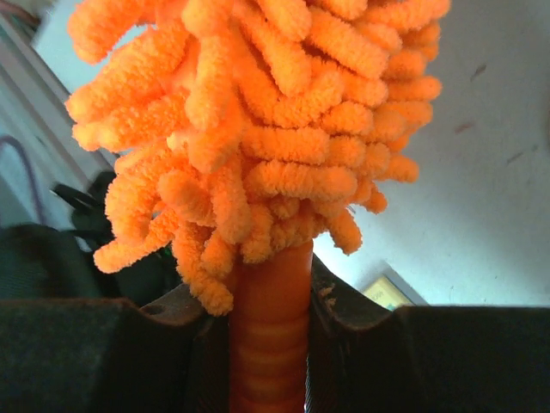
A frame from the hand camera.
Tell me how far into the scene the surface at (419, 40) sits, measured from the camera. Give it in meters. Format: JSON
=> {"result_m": 0.087}
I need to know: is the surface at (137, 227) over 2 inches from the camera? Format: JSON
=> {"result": true}
